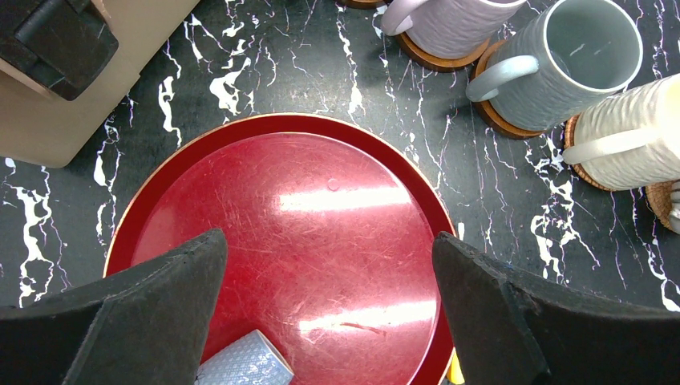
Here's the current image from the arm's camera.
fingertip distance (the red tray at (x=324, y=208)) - 6.9 in
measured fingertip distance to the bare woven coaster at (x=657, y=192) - 17.1 in
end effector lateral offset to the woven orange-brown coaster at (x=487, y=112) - right by 6.4 in
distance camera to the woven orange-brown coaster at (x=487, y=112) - 14.1 in
